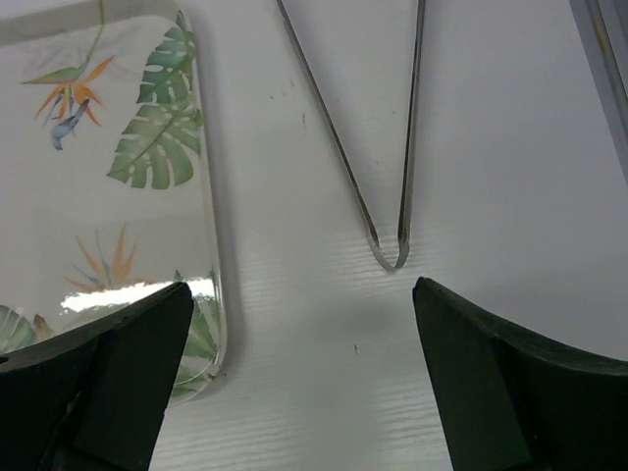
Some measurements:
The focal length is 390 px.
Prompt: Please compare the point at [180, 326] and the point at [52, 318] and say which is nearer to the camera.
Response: point at [180, 326]

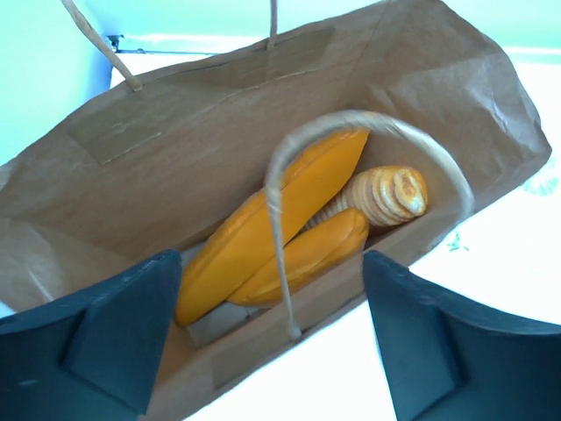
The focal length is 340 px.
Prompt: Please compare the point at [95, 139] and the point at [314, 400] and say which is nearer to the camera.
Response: point at [95, 139]

